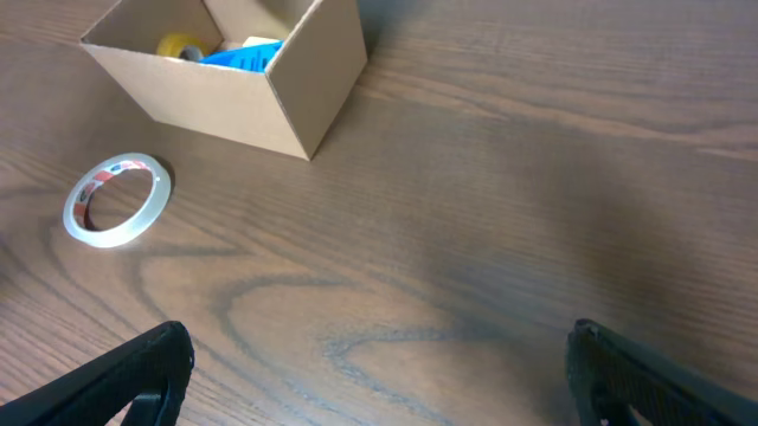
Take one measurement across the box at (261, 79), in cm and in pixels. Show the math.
Real size ~ 21.7 cm
Endpoints: (115, 79), (355, 79)
Size in the image = 355 - 115 = 240 px
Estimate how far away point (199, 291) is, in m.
0.295
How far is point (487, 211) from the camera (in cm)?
29.1
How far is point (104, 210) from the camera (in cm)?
34.9
